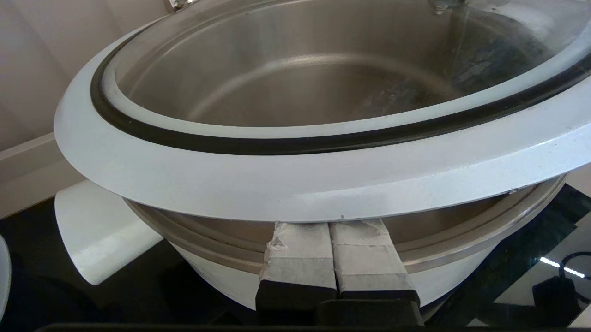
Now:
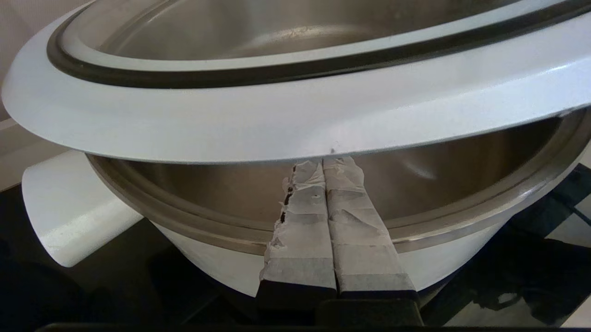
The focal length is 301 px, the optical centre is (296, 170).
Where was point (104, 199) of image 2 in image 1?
[128, 221]
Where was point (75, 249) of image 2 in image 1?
[102, 268]
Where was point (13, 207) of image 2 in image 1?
[33, 225]
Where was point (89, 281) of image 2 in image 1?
[107, 297]
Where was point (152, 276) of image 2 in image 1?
[166, 292]
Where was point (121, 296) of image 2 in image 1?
[137, 312]
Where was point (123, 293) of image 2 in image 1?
[139, 308]
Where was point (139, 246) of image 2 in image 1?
[154, 263]
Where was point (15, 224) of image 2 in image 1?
[36, 241]
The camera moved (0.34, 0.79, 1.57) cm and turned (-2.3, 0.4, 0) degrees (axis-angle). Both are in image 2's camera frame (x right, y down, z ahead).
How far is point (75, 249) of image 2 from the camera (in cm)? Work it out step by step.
Match in image 1: (102, 268)
Lens distortion: small
Corrected for the turn = (102, 268) rotated by (2.3, -0.4, 0) degrees = (101, 255)
Parallax in x = 101 - 75 = 26 px
Pixels from centre = 101 - 296 = -195 px
Depth = (focal length · move right - pixels from centre · move ahead) / parallax = (301 · 0.34 - (-195) · 1.57) / 26 = (102.34 - (-306.15)) / 26 = 408.49 / 26 = 15.7 cm
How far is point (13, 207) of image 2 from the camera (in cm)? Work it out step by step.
Match in image 1: (33, 225)
Lens distortion: small
Corrected for the turn = (33, 225) rotated by (2.3, -0.4, 0) degrees = (31, 213)
Parallax in x = 31 - 13 = 18 px
Pixels from centre = 31 - 296 = -265 px
Depth = (focal length · move right - pixels from centre · move ahead) / parallax = (301 · 0.34 - (-265) · 1.57) / 18 = (102.34 - (-416.05)) / 18 = 518.39 / 18 = 28.8 cm
